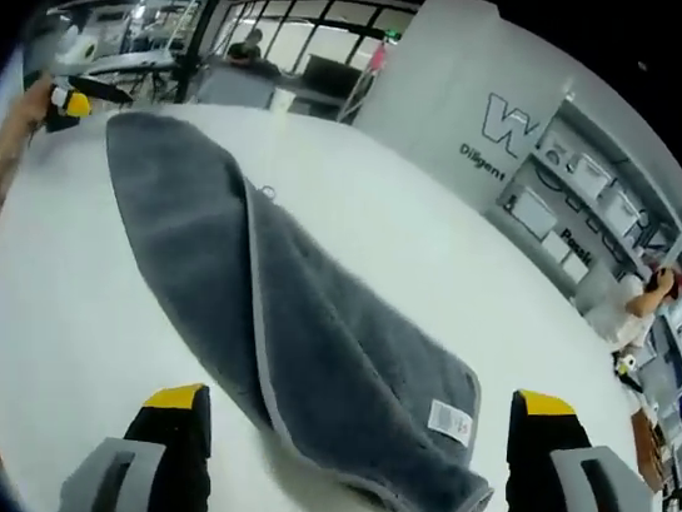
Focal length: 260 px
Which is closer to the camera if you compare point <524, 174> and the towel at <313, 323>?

towel at <313, 323>

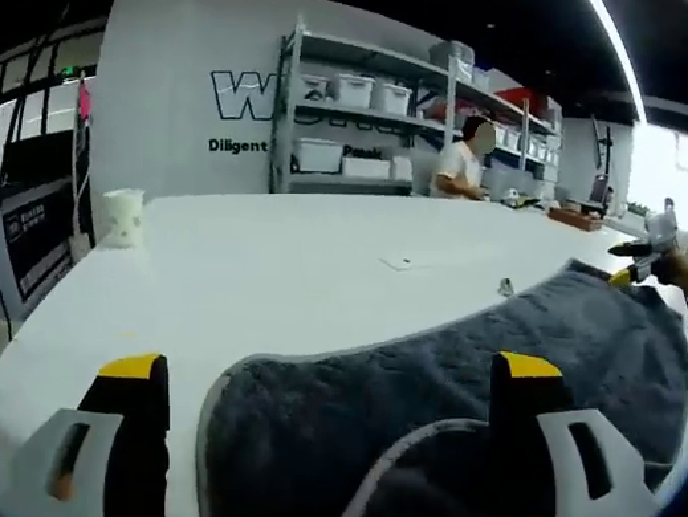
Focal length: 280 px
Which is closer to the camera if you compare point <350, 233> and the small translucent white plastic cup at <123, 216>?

small translucent white plastic cup at <123, 216>

